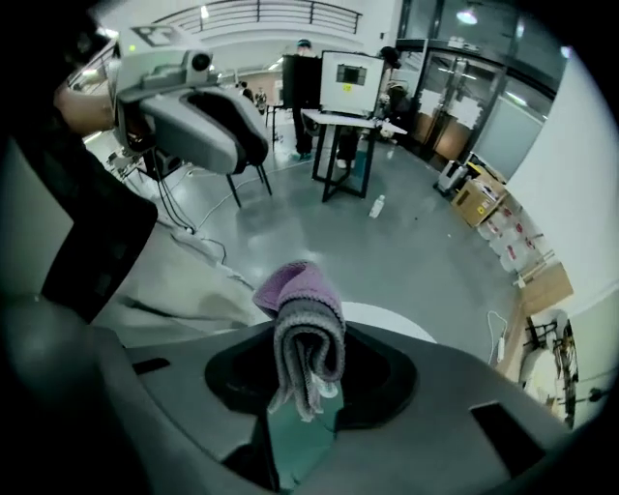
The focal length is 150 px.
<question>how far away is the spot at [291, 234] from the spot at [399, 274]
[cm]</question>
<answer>89 cm</answer>
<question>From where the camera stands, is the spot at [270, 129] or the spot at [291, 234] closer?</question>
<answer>the spot at [291, 234]</answer>
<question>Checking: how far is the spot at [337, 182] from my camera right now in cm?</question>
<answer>148 cm</answer>
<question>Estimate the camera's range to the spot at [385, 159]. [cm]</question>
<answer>207 cm</answer>
